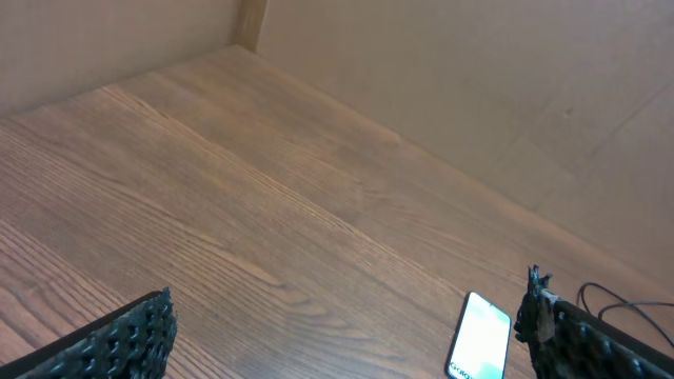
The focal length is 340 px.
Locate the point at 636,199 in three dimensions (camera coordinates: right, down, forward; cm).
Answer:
(65.0, 2.0, 73.7)

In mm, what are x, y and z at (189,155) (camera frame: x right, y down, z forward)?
(-239, -56, 547)

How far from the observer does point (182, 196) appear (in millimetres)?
485

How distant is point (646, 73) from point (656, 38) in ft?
0.193

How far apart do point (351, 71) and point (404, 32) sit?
151 mm

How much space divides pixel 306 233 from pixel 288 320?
0.469ft

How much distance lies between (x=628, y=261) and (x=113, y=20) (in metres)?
1.190

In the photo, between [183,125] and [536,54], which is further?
[536,54]

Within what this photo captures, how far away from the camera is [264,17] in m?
0.829

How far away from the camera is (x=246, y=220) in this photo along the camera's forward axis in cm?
49.8

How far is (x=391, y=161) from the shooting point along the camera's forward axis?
2.473 feet

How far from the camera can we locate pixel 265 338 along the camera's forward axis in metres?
0.389

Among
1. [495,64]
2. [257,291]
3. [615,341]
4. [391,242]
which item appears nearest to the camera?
[615,341]

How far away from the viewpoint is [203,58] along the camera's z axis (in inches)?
30.70

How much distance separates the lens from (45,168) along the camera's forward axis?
43.7 cm

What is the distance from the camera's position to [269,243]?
483 millimetres

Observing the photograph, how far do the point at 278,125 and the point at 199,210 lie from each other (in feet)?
0.910

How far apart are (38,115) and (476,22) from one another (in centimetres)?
77.2

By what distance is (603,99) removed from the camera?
0.667 metres

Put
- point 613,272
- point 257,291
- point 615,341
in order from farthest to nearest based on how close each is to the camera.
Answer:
point 613,272
point 257,291
point 615,341

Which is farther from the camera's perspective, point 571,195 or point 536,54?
point 571,195

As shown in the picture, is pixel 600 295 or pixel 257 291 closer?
pixel 257 291

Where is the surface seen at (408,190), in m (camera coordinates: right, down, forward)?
(0.143, 0.000, 0.701)
